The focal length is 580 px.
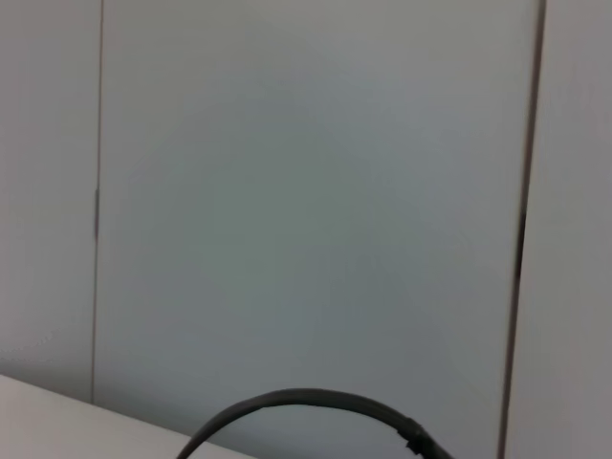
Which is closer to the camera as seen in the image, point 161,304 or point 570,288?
point 570,288

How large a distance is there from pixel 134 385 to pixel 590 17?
0.485 m

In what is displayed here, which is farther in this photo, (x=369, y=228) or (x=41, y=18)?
(x=41, y=18)

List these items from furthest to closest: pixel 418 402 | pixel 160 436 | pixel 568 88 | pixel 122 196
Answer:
pixel 122 196
pixel 160 436
pixel 418 402
pixel 568 88

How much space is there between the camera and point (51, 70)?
57.8cm

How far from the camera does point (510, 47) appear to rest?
14.68 inches

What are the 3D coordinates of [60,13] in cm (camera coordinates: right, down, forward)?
(-24.5, -21.1, 56.8)

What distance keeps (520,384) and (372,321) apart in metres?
0.110

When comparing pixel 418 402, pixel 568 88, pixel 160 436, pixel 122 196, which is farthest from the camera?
pixel 122 196

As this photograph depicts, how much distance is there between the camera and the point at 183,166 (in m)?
0.517

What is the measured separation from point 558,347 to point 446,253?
9.2 cm

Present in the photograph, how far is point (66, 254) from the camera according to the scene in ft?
1.928

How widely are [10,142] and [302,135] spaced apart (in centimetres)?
34.2

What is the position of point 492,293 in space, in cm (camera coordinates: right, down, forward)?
(12.1, 4.2, 39.0)

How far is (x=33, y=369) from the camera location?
0.615m

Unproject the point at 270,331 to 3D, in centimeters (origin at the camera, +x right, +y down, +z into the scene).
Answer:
(-3.5, 8.4, 48.1)

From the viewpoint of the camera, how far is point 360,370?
17.42 inches

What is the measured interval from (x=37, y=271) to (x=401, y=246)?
395 millimetres

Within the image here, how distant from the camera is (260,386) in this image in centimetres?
49.1

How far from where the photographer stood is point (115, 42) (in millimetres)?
545

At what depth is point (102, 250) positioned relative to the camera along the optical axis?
22.36 inches

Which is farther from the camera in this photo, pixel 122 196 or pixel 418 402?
pixel 122 196

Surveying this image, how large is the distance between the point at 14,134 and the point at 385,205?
411 mm
